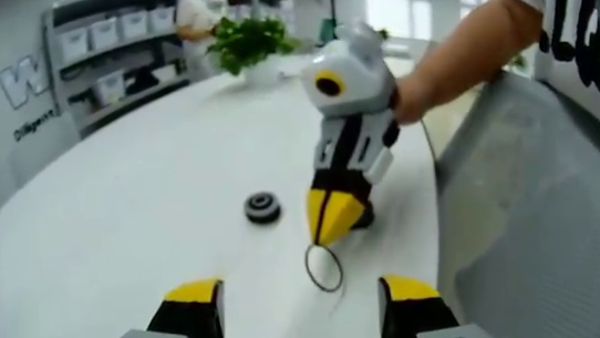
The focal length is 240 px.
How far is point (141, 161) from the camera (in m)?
0.438
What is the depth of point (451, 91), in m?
0.249
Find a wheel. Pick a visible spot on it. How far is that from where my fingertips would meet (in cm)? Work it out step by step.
Where the fingertips would meet: pixel (304, 281), depth ≈ 11.6 cm
Wheel: pixel (261, 206), depth ≈ 26.2 cm
Forward = object depth − fingertip depth = 26.2 − 11.6 = 14.6 cm
Right of the fingertips ≈ -4.4 cm
Down from the fingertips ≈ -1.9 cm
Distance = √(forward² + right² + down²) = √(14.6² + (-4.4)² + (-1.9)²) = 15.4 cm
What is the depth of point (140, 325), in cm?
15.0
